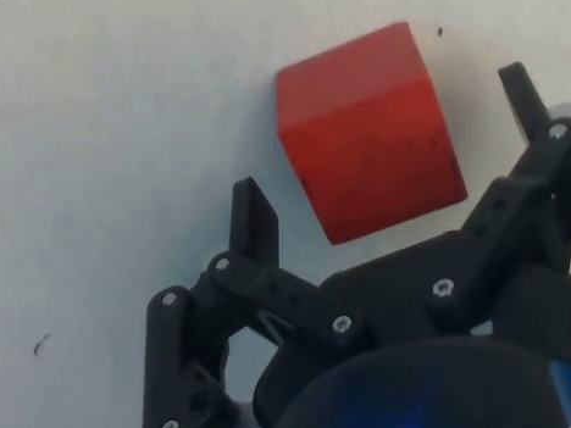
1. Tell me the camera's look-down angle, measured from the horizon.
58 degrees
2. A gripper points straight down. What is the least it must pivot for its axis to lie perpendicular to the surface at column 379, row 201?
1 degree
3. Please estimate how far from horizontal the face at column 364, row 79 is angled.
88 degrees
